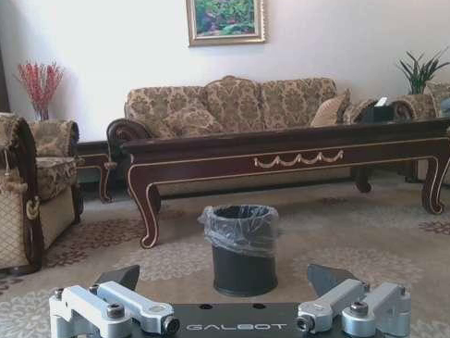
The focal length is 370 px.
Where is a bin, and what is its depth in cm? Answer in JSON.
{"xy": [241, 251], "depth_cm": 114.4}
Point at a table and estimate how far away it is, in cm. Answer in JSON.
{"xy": [297, 146], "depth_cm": 178.0}
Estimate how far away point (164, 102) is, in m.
3.393
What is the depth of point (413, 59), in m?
3.725
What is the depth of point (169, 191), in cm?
278.4
